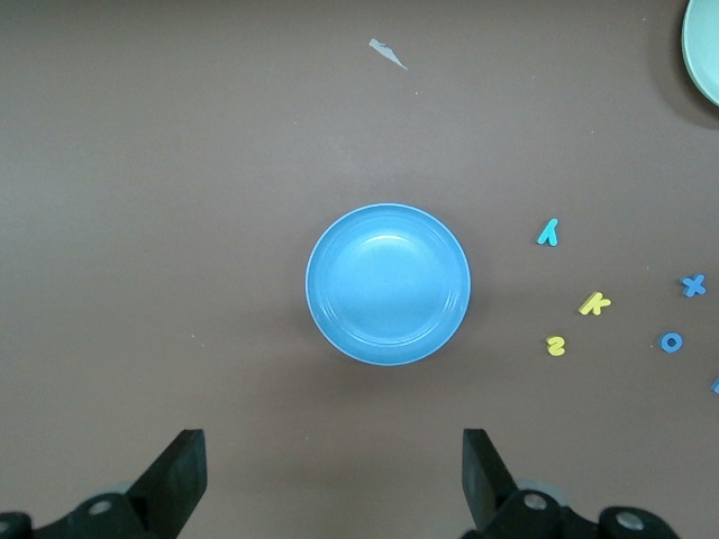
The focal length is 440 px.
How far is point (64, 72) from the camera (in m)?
0.53
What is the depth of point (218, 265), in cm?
55.6
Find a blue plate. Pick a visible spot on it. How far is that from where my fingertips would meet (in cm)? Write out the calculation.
Where the fingertips would meet: pixel (335, 438), depth ≈ 16.4 cm
Blue plate: pixel (388, 270), depth ≈ 54.0 cm
Forward = object depth - fingertip depth = 54.0 - 16.4 = 37.6 cm
Right of the fingertips ≈ 4.1 cm
Down from the fingertips ≈ -6.7 cm
Total distance = √(forward² + right² + down²) = √(37.6² + 4.1² + (-6.7)²) = 38.4 cm
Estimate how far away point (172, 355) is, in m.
0.57
